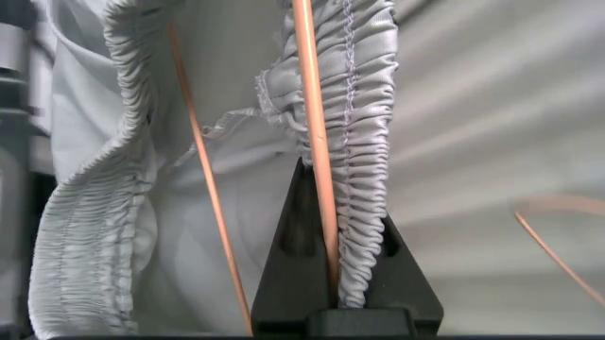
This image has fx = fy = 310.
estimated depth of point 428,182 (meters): 1.11
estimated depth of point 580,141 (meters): 0.79
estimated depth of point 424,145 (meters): 1.10
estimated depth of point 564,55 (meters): 0.82
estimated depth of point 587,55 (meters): 0.78
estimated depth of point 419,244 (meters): 1.11
